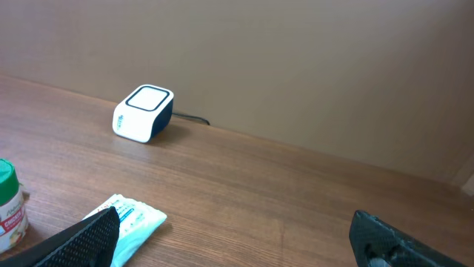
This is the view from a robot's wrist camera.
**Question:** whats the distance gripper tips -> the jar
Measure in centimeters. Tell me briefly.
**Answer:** The Euclidean distance from the gripper fingertips to the jar is 27.0cm.

